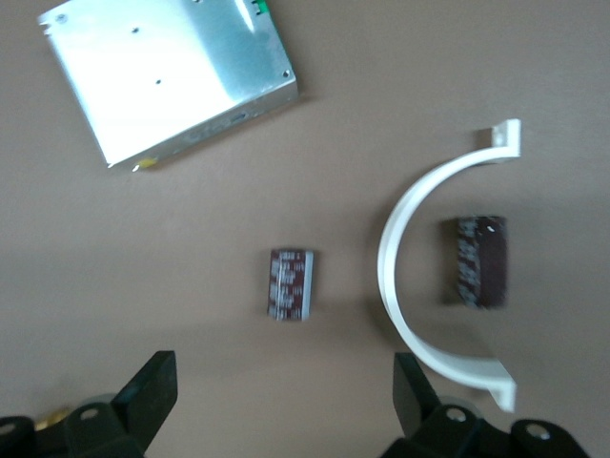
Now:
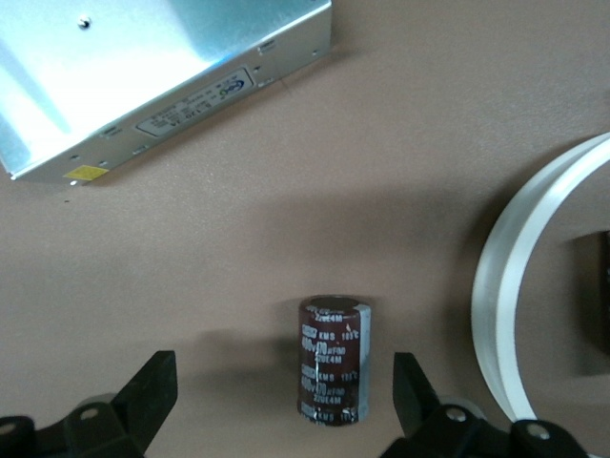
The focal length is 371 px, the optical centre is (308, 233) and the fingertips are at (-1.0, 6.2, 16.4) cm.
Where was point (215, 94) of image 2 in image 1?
[228, 121]
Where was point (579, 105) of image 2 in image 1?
[449, 139]
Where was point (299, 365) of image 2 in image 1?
[269, 285]
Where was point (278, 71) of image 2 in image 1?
[266, 108]
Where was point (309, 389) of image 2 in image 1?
[273, 299]
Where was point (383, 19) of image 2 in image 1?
[332, 78]
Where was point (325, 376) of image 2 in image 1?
[283, 291]
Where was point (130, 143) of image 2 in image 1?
[174, 147]
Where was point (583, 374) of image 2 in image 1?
[445, 305]
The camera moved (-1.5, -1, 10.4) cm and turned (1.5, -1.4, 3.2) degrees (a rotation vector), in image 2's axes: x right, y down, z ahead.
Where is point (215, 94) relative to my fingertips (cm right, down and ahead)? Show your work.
Same point in image 1: (228, 121)
Lens distortion: small
Without the rotation = (228, 121) rotated by (-1.5, 1.4, -3.2) degrees = (232, 136)
Parallax in y = 136 - 94 = 42 px
Pixels from centre = 136 - 233 = -97 px
Depth = (focal length * move down - pixels from centre * move ahead) / parallax = (371 * (-1) - (-97) * 10.4) / 42 = (-371 - (-1008.8)) / 42 = 637.8 / 42 = 15.2 cm
Right of the camera = (x - centre x) * depth / focal length = (215 - 308) * 15.2 / 371 = -3.8 cm
Down from the camera = (y - centre y) * depth / focal length = (94 - 233) * 15.2 / 371 = -5.7 cm
From the fingertips = (right, down, depth) - fingertips = (-3.8, -5.7, 15.2) - (-1.0, 6.2, 16.4) = (-2.8, -11.9, -1.2) cm
Between the fingers? no
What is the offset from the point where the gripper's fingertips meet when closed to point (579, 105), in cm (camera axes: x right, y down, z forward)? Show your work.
Same point in image 1: (449, 139)
Lens distortion: small
Without the rotation = (449, 139) rotated by (-1.5, 1.4, -3.2) degrees = (453, 140)
Parallax in x = 453 - 579 = -126 px
Pixels from centre = 453 - 308 = 145 px
Depth = (focal length * move right - pixels from centre * move ahead) / parallax = (371 * (-1.5) - 145 * 10.4) / (-126) = (-556.5 - 1508) / (-126) = -2064.5 / (-126) = 16.4 cm
Right of the camera = (x - centre x) * depth / focal length = (579 - 308) * 16.4 / 371 = 12.0 cm
Down from the camera = (y - centre y) * depth / focal length = (105 - 233) * 16.4 / 371 = -5.7 cm
From the fingertips = (right, down, depth) - fingertips = (12.0, -5.7, 16.4) - (-1.0, 6.2, 16.4) = (13.0, -11.9, 0.0) cm
Between the fingers? no
